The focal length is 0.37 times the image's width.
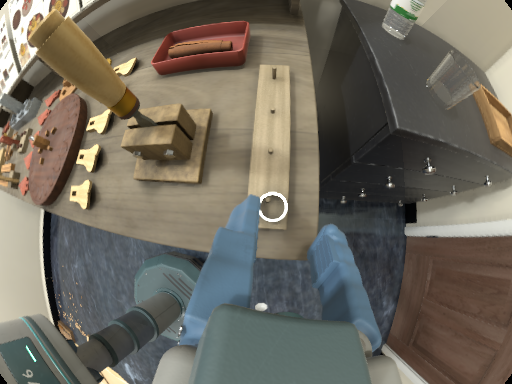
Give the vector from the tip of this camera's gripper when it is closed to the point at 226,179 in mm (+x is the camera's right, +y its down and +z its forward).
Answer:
(-34, -33, 72)

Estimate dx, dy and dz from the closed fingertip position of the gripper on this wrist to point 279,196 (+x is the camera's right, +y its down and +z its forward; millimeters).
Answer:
(25, -14, 41)

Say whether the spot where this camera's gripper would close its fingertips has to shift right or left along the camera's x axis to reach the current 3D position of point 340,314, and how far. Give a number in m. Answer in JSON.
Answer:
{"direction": "right", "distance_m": 0.044}

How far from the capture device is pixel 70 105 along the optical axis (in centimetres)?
25.1

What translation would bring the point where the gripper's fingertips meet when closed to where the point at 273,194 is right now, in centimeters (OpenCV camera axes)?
(1.8, -1.6, 4.2)

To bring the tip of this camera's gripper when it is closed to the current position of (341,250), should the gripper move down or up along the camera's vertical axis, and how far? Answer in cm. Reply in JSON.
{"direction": "down", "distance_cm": 2.1}

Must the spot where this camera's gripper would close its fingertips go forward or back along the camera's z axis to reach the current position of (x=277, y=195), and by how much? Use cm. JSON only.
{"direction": "forward", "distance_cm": 4.2}

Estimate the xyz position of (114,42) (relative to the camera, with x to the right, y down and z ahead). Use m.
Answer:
(-0.420, -0.444, 0.321)

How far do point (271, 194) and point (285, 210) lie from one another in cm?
2.2

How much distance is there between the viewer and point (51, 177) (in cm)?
22.1

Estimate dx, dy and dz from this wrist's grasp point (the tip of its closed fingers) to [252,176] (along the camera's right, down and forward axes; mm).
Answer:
(-3, -35, 58)

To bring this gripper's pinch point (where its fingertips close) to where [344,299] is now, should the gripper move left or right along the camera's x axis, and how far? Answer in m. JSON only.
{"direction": "right", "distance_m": 0.047}

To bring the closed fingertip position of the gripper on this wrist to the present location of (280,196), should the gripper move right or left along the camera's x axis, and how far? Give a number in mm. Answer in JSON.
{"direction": "right", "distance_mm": 25}

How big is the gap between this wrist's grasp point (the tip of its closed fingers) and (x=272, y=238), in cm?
6.9

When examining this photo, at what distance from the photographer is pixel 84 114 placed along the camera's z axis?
25.7cm

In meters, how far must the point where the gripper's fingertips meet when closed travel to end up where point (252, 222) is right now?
0.042

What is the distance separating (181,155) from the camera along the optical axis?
0.197 meters

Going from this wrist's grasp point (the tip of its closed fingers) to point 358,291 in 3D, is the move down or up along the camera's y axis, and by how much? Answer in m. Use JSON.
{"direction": "down", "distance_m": 0.035}
